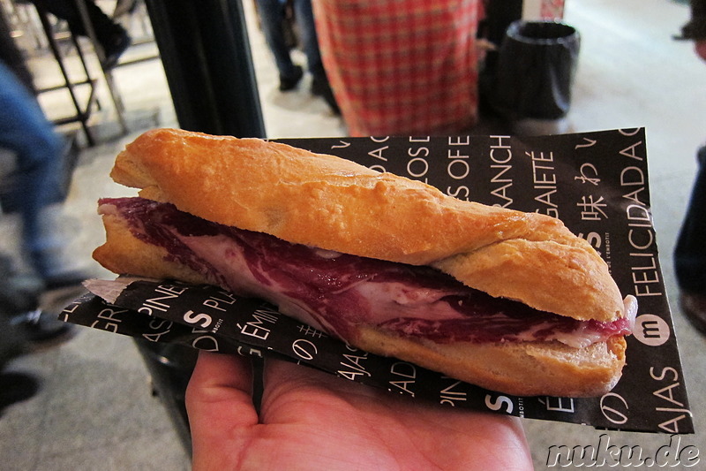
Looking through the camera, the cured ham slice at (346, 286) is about twenty-two centimetres away.
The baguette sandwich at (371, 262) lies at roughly twenty-two centimetres from the camera.
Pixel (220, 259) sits twenty-four centimetres from the camera.
